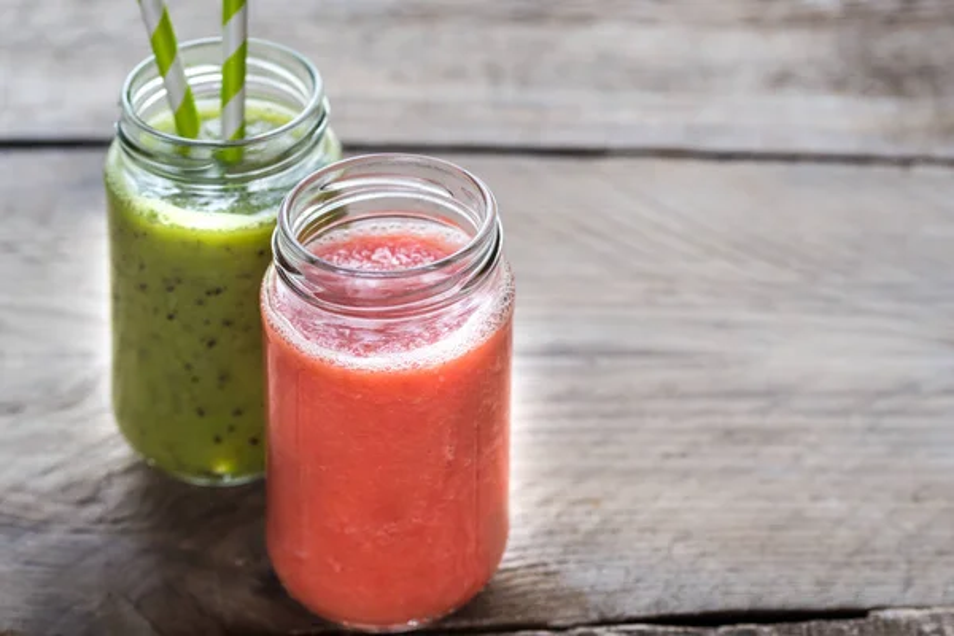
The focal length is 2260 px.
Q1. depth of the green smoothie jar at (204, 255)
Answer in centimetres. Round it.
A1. 70 cm

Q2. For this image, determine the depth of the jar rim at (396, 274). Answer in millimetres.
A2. 645 mm

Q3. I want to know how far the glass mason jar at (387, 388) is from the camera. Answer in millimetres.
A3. 663 mm

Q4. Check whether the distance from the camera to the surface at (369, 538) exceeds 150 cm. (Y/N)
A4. N

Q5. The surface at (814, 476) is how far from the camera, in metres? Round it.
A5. 0.78 m

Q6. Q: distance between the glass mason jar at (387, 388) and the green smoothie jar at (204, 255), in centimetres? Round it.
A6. 8 cm

